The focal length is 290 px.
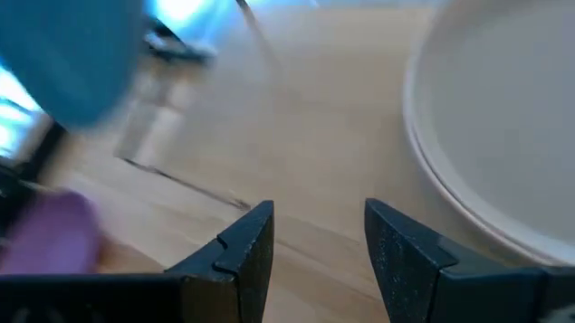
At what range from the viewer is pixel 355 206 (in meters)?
0.341

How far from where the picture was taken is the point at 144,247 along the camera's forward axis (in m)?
0.429

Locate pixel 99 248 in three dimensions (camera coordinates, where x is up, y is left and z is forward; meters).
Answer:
(-0.136, 0.294, 0.459)

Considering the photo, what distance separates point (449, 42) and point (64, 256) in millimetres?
596

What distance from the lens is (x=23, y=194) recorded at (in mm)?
552

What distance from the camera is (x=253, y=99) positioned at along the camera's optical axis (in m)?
0.263

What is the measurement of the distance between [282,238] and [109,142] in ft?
1.297

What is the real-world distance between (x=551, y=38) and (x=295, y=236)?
288 mm

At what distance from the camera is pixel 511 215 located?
0.162m

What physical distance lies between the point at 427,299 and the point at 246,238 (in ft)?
0.144

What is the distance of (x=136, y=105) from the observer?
553 millimetres

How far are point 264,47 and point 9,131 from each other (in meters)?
0.691

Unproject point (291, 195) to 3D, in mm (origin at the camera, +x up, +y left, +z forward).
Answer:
(-44, -5, 375)

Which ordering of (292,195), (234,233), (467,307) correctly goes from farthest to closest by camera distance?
1. (292,195)
2. (234,233)
3. (467,307)

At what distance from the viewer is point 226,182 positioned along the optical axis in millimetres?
418

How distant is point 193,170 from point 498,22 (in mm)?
397

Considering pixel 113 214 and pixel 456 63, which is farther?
pixel 113 214

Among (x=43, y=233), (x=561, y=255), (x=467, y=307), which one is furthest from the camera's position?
(x=43, y=233)

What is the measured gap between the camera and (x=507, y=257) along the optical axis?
159mm

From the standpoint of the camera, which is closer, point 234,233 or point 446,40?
point 234,233

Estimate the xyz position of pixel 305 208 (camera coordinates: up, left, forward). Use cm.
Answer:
(-5.8, -2.3, 36.1)

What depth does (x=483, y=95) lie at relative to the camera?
187mm

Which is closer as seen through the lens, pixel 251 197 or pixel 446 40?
pixel 446 40
